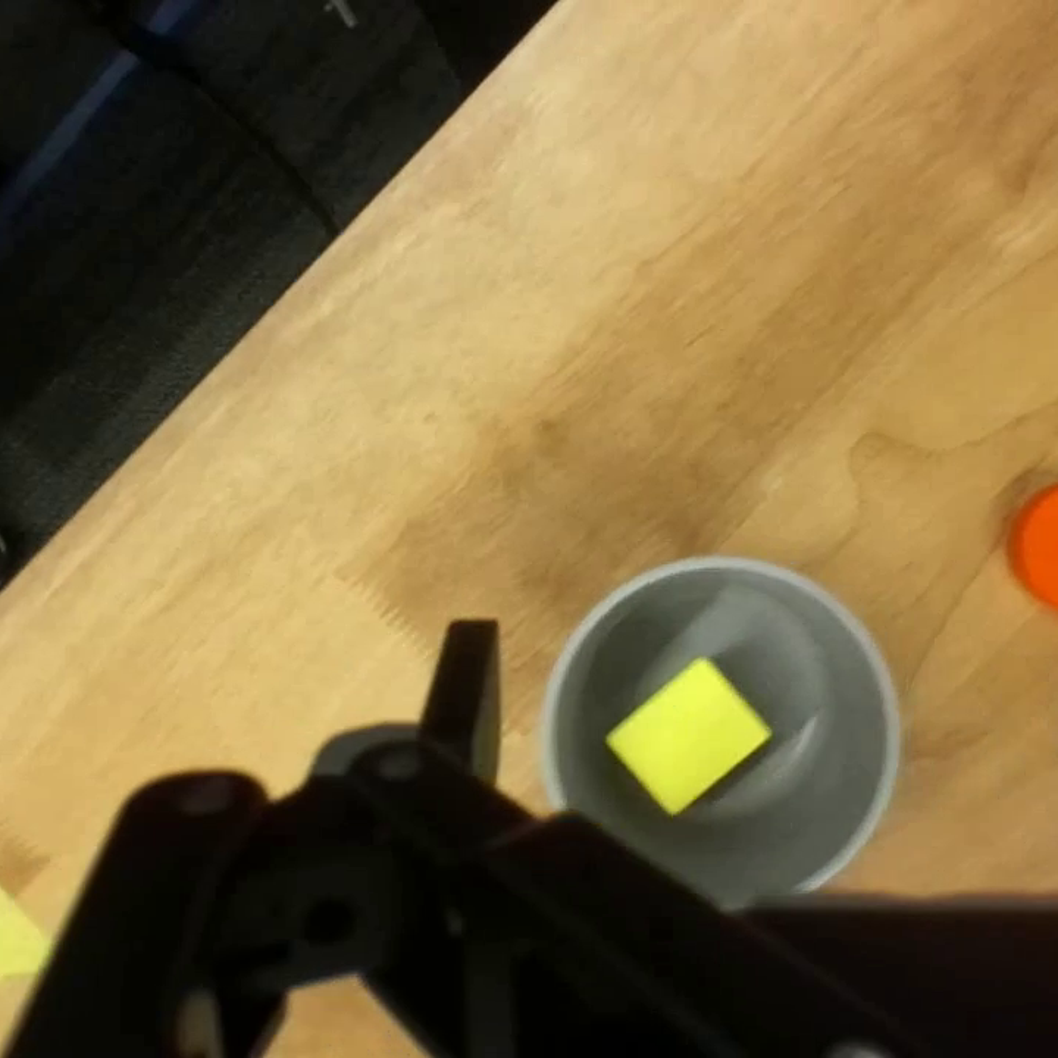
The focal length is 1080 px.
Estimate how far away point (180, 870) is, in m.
0.097
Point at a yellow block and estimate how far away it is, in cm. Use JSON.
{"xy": [688, 735], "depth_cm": 28.6}
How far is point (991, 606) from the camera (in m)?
0.311
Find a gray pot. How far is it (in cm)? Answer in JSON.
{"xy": [814, 764], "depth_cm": 29.9}
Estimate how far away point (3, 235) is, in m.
1.143
